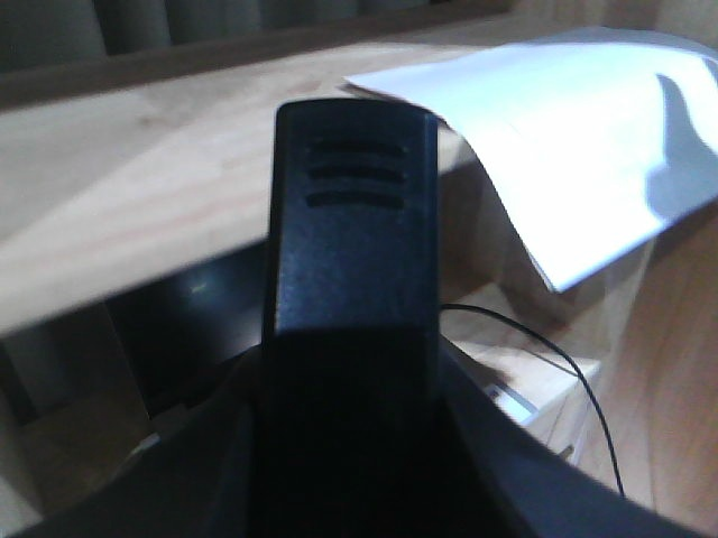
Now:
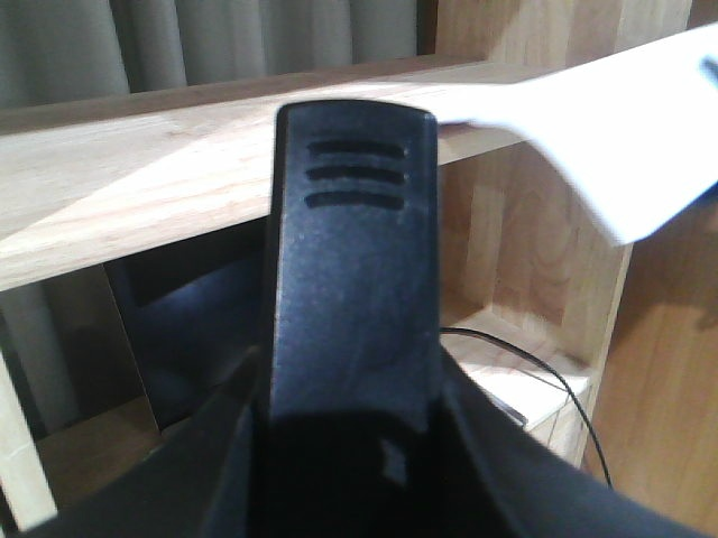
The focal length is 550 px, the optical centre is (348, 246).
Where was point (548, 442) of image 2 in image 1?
[553, 425]
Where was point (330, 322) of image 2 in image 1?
moved
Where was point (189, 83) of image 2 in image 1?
[173, 41]
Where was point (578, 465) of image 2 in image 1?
[581, 442]
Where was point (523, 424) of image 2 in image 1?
[530, 414]
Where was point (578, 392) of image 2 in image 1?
[588, 376]
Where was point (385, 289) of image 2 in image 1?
moved
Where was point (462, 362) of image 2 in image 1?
[468, 342]
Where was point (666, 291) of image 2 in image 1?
[688, 272]
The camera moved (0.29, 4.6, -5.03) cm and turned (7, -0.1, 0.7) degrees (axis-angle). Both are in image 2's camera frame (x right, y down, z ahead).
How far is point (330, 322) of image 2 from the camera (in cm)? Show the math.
In image 1: it moved, so can't triangulate
Depth: about 9.5 cm
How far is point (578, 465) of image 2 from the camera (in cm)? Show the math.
In image 1: (581, 442)
Lens distortion: small
With the camera's turn undone = (581, 442) rotated by (-7, 0.1, -0.7) degrees = (598, 519)
Shift in y = 519 - 465 = 54 px
Pixels from centre = 519 - 246 = 273 px
Depth = (focal length * move down - pixels from centre * move ahead) / shift = (550 * 4.6 - 273 * (-5.03)) / 54 = (2530 - (-1373.19)) / 54 = 3903.19 / 54 = 72.3 cm
